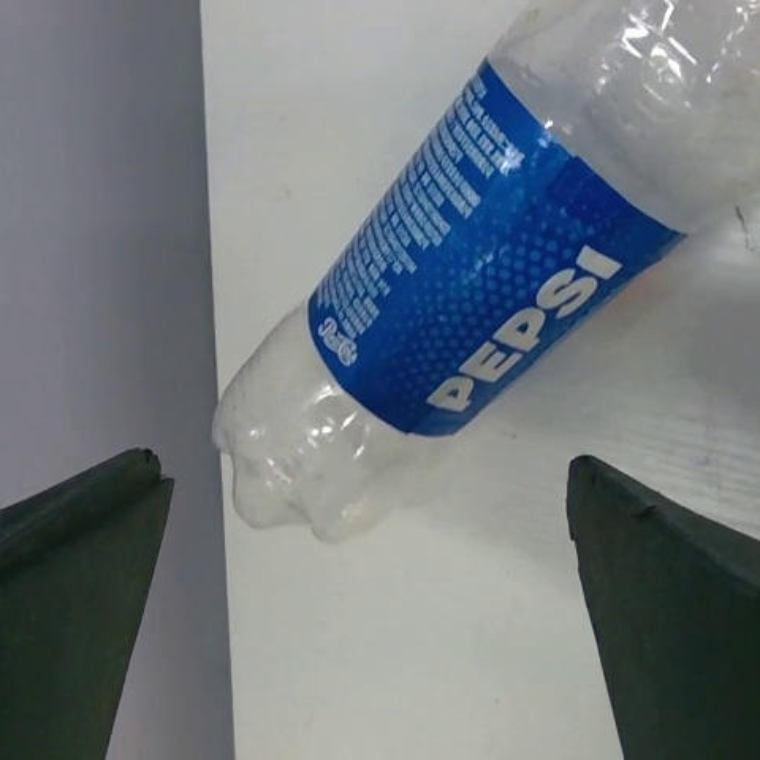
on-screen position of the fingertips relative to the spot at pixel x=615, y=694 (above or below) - above
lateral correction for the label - 1.1 in right
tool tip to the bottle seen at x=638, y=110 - 3.5 in
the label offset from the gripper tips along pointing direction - 1.2 in
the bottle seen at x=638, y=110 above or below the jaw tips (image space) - above
